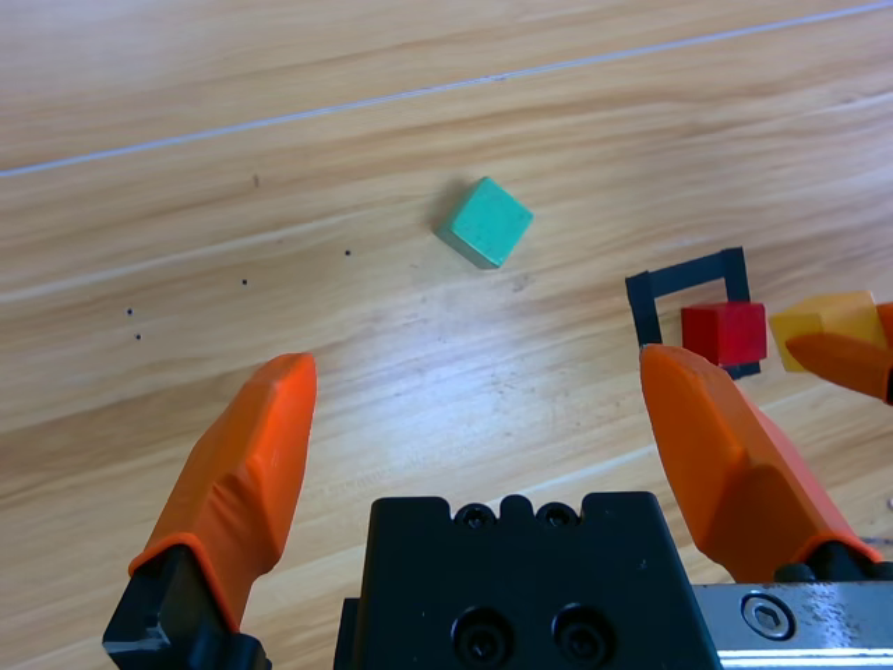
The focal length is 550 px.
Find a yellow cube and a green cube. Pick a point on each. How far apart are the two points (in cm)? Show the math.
Yellow cube: at (847, 314), depth ≈ 31.7 cm
Green cube: at (489, 224), depth ≈ 33.2 cm
Gap across the image ≈ 21.6 cm
Depth gap = 33.2 - 31.7 = 1.5 cm
Straight-line distance = sqrt(gap across the image^2 + depth gap^2) = sqrt(21.6^2 + 1.5^2) = 21.7 cm
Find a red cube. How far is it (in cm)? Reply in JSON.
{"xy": [723, 331], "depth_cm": 37.5}
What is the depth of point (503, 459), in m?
0.39
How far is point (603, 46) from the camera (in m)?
0.38
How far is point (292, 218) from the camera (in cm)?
34.5
